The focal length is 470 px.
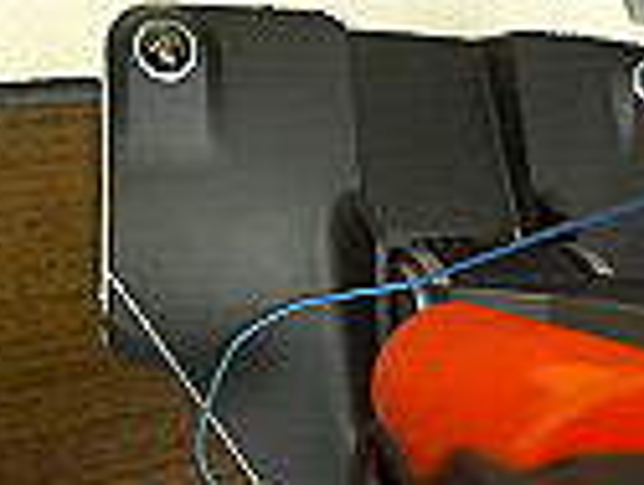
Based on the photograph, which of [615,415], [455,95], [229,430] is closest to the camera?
[615,415]

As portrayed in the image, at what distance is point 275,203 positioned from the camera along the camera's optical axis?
420 millimetres

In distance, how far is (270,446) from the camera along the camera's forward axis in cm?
37.9

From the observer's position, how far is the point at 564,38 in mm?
532

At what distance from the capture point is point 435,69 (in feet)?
1.746

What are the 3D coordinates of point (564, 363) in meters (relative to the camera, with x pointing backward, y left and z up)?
(-0.149, -0.076, -0.038)

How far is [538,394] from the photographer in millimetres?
141

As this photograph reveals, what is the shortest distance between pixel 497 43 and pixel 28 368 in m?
0.681

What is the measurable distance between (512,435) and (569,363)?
31 millimetres

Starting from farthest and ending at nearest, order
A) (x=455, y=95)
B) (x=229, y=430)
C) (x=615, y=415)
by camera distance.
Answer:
(x=455, y=95)
(x=229, y=430)
(x=615, y=415)

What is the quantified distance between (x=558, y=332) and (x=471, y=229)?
0.330 metres

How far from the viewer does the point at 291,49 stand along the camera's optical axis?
1.462 ft

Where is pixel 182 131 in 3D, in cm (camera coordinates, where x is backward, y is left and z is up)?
(-41.1, 12.3, 9.8)

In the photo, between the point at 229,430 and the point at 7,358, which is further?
the point at 7,358

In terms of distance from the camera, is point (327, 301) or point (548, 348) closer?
point (548, 348)

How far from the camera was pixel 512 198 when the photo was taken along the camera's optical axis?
514 mm

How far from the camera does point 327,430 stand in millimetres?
392

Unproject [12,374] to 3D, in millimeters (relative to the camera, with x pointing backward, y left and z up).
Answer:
(-568, 383, -163)

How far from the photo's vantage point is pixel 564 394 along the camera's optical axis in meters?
0.137

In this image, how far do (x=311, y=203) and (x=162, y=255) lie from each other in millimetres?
138

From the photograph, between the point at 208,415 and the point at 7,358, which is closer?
the point at 208,415

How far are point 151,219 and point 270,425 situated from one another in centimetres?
19.9

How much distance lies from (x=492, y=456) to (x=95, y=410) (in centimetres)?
61.2
